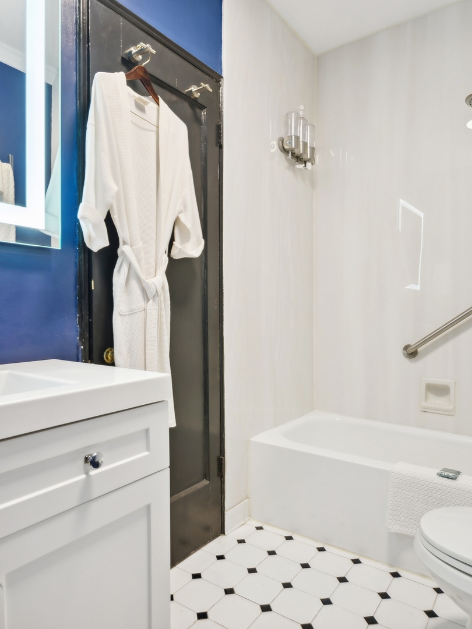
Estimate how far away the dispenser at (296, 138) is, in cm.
228.8
